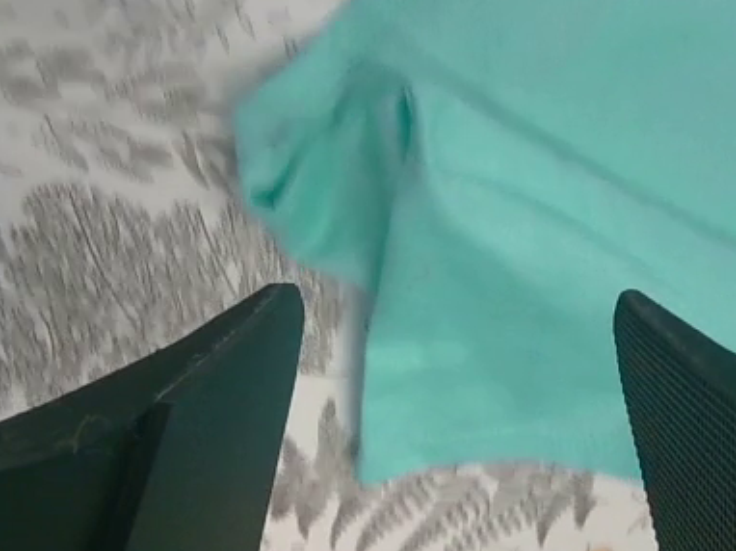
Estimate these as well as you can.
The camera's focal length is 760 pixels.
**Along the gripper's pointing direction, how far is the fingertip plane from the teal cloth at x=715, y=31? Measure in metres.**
Around 0.138 m

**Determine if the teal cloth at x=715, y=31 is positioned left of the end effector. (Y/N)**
N

